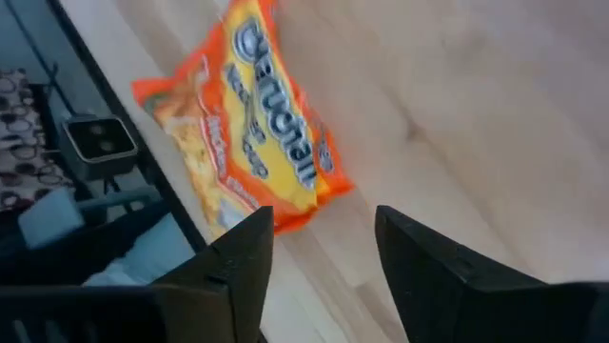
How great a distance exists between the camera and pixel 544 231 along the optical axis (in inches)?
4.96

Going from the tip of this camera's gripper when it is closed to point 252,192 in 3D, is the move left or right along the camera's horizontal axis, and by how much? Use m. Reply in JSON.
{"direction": "left", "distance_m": 0.037}

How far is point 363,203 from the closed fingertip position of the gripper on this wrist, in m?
0.064

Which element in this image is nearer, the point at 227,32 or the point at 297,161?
the point at 297,161

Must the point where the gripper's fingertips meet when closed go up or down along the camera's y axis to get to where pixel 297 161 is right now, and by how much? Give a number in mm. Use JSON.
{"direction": "up", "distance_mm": 23}

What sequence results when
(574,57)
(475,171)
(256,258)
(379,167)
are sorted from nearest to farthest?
(256,258) < (574,57) < (475,171) < (379,167)

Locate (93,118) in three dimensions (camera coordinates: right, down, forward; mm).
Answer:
(-174, -44, 257)

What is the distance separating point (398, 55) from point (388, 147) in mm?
43

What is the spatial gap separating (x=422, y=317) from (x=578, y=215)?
0.091 m

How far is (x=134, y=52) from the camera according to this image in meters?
0.258

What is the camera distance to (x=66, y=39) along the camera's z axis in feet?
1.052

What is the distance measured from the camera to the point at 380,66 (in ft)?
0.493

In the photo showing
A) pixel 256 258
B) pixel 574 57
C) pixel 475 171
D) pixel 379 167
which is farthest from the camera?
pixel 379 167

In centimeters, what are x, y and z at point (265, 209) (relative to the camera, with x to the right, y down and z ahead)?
(-1.2, 1.3, 10.3)

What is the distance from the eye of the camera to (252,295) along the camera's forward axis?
3.06 inches

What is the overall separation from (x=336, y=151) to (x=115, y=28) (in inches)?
9.22

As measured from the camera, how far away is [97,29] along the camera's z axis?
28.4 cm

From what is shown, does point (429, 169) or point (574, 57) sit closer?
point (574, 57)

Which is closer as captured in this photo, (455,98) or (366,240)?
(455,98)

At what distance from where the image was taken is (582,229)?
0.391 feet

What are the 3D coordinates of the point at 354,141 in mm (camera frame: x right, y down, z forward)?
(28, -16, 165)

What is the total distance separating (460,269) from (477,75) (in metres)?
0.098

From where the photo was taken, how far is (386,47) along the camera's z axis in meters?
0.147

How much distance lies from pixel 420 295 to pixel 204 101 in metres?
0.152

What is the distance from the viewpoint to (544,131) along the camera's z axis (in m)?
0.120

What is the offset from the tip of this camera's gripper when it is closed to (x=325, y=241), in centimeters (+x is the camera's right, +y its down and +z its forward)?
(0.4, 2.4, 7.8)
